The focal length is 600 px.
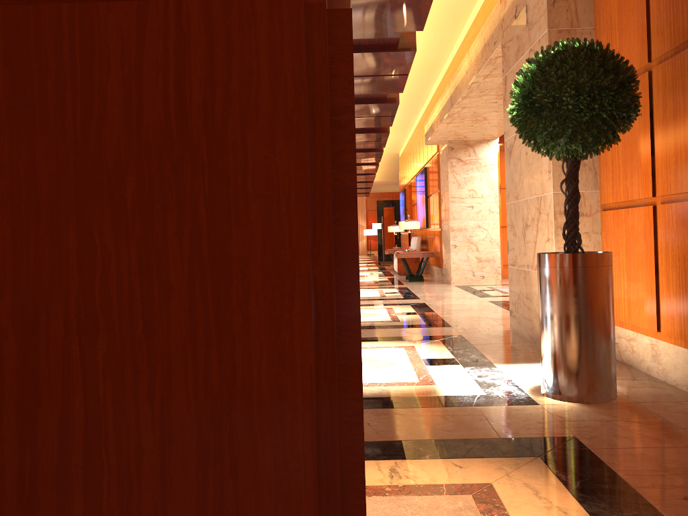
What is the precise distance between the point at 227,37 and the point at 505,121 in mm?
5363

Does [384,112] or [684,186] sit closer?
[684,186]

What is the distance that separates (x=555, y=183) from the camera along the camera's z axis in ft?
14.2

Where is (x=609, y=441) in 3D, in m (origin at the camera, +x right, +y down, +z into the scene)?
(1.13, 0.88, 2.54)

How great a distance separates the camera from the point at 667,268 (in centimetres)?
338

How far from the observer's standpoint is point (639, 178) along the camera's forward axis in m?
3.68

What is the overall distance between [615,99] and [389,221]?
108 feet

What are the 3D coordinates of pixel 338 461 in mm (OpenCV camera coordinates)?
(-5, 224, 587)

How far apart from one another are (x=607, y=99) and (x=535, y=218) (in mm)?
1894

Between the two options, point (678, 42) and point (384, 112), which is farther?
point (384, 112)

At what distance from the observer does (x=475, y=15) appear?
334 inches

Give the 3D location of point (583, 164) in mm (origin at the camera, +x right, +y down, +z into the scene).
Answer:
(1745, -509, 4337)

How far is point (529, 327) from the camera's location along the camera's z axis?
5.03m

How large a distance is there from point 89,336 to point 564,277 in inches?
116

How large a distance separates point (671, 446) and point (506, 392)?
1.01 m

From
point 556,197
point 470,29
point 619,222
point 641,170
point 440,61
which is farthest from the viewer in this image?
point 440,61

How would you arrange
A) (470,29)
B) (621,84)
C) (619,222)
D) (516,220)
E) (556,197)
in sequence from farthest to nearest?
(470,29)
(516,220)
(556,197)
(619,222)
(621,84)

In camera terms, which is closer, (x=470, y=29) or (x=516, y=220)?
(x=516, y=220)

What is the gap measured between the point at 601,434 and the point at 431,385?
1141 millimetres

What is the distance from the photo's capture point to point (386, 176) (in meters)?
31.0

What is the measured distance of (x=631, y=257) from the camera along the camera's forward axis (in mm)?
3817

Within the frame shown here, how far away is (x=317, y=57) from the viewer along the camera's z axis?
1.93 ft

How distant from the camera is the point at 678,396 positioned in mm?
3191
